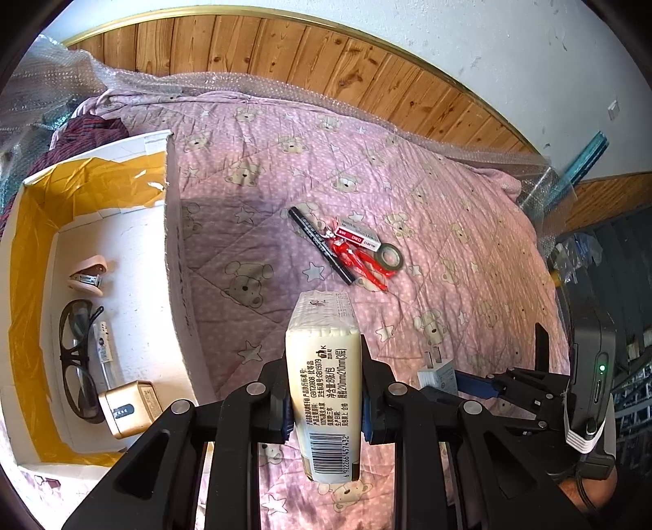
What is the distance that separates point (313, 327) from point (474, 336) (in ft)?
1.381

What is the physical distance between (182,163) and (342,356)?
0.407 meters

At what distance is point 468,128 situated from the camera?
1.839 ft

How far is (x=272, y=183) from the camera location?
0.371 meters

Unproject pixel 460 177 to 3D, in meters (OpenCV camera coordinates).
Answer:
(0.402, -0.295, 0.629)

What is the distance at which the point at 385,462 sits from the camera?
24.8cm

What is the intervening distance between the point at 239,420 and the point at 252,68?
1.991 feet

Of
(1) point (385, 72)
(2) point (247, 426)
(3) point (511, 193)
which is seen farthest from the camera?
(3) point (511, 193)

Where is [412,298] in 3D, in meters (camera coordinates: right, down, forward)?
(0.131, 0.033, 0.364)

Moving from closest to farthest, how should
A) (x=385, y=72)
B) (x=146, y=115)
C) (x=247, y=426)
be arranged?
1. (x=247, y=426)
2. (x=146, y=115)
3. (x=385, y=72)

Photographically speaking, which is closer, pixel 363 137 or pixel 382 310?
pixel 382 310

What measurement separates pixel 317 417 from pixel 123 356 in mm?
260

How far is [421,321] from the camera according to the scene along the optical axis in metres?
0.353

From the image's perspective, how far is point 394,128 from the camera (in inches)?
22.51

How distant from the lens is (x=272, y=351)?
26.7cm

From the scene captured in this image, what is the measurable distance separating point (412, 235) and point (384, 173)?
0.506ft

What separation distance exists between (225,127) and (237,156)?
101mm

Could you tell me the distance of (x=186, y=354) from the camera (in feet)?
0.446

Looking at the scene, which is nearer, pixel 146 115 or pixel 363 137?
pixel 146 115

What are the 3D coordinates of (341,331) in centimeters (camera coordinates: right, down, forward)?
(0.4, 1.6, 7.1)

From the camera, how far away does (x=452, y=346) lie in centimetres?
35.6

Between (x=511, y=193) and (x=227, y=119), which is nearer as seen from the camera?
(x=227, y=119)

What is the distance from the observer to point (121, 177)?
0.689ft
